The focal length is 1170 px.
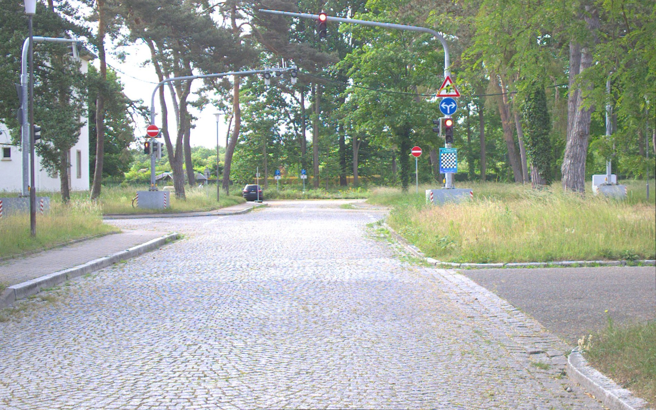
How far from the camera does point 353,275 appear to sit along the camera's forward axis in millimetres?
17967

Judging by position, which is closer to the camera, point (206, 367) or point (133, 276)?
point (206, 367)

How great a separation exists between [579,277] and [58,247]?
11.6m

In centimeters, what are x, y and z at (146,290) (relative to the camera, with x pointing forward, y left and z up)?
(1608, 247, -123)

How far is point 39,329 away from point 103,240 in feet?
51.9

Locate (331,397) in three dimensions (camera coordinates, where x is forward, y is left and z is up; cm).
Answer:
(821, -4, -137)

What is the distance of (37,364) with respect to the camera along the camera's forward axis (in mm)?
9948

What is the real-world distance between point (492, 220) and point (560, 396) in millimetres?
15452

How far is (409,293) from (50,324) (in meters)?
4.93

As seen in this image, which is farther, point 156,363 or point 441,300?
point 441,300

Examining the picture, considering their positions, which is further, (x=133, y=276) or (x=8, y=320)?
(x=133, y=276)

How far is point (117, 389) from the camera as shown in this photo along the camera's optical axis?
8398mm

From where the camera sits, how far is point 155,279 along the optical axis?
17.9 metres

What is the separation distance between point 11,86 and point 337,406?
46.7 meters

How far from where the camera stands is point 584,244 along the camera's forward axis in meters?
21.0

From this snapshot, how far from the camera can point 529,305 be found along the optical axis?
14.0 meters

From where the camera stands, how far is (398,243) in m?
28.8

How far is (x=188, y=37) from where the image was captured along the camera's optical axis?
59938 millimetres

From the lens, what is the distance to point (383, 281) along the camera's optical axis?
1705cm

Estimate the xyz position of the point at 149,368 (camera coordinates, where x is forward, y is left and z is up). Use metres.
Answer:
(9.36, 1.41, -1.33)

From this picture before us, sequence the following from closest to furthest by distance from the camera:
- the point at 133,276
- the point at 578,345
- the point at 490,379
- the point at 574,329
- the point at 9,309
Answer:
the point at 490,379, the point at 578,345, the point at 574,329, the point at 9,309, the point at 133,276

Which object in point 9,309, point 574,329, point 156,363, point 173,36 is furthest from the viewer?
point 173,36

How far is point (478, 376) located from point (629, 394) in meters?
1.38
